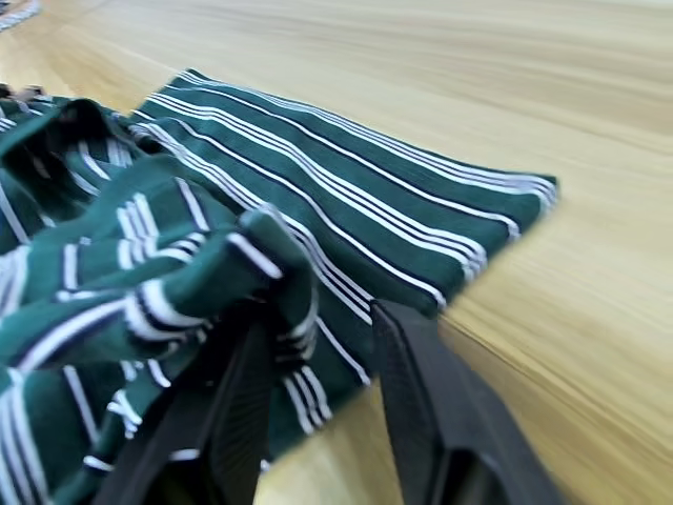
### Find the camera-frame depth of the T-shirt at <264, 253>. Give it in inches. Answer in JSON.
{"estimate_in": 2.9}

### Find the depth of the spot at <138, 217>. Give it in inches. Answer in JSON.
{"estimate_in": 4.6}

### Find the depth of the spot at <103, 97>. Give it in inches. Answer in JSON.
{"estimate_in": 12.2}

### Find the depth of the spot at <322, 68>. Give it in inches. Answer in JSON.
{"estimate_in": 9.6}

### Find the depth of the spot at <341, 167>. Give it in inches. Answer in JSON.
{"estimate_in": 6.4}

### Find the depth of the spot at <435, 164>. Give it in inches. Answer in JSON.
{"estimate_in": 5.9}

